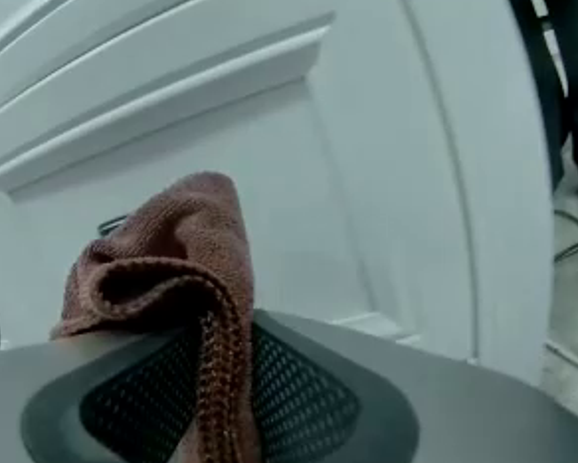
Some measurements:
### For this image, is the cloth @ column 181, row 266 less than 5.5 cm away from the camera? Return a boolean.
false

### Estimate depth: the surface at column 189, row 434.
approx. 9.6 cm

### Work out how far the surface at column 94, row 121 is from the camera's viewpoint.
approx. 12.1 cm

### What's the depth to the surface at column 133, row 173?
approx. 13.6 cm

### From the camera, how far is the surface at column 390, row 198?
approx. 13.5 cm

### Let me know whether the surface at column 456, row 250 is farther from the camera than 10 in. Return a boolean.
false

